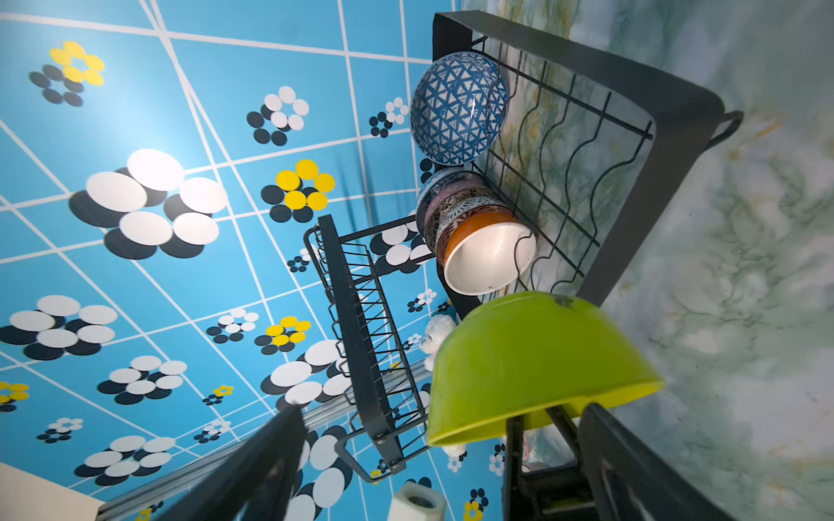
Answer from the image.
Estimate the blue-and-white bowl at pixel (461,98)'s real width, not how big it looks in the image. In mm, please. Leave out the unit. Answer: 112
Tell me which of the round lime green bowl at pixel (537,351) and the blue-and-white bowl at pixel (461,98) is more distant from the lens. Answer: blue-and-white bowl
